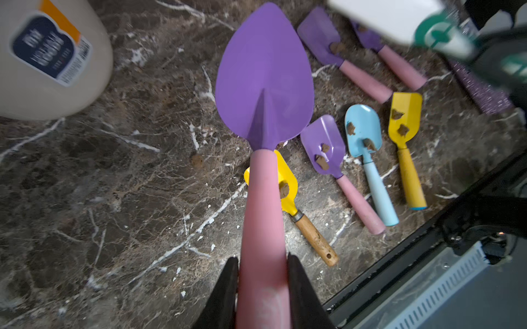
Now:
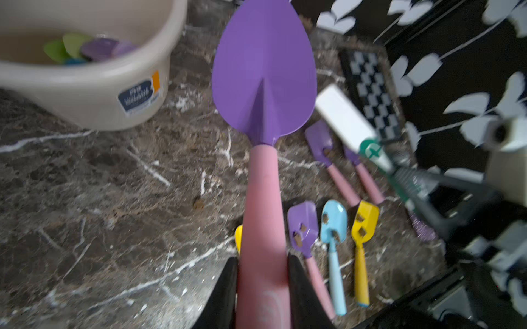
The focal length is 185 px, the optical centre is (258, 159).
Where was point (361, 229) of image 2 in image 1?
[401, 126]
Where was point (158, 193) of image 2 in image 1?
[150, 163]
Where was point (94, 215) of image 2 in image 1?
[97, 203]
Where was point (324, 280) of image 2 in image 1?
[365, 195]
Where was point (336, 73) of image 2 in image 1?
out of view
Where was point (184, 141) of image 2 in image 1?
[157, 98]
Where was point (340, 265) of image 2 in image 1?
[381, 175]
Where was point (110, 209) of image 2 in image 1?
[109, 193]
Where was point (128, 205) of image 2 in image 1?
[126, 183]
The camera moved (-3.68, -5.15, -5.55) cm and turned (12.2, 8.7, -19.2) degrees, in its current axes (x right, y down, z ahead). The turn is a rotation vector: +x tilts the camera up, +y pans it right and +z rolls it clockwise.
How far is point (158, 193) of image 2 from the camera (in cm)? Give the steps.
In image 1: (150, 163)
Lens distortion: small
Corrected for the turn = (150, 163) rotated by (-12.2, -8.7, 19.2) degrees = (106, 159)
Shift in x = 106 - 158 = -52 px
Pixels from centre = 106 - 258 = -152 px
Depth = (focal length * move right - pixels from centre * move ahead) / shift = (185 * (-3.68) - (-152) * (-5.55)) / (-52) = (-680.8 - 843.6) / (-52) = -1524.4 / (-52) = 29.3 cm
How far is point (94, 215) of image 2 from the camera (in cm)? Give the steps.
In image 1: (97, 203)
Lens distortion: small
Corrected for the turn = (97, 203) rotated by (-12.2, -8.7, 19.2) degrees = (15, 183)
Shift in x = 15 - 94 = -79 px
Pixels from centre = 15 - 258 = -243 px
Depth = (focal length * move right - pixels from centre * move ahead) / shift = (185 * (-3.68) - (-243) * (-5.55)) / (-79) = (-680.8 - 1348.65) / (-79) = -2029.45 / (-79) = 25.7 cm
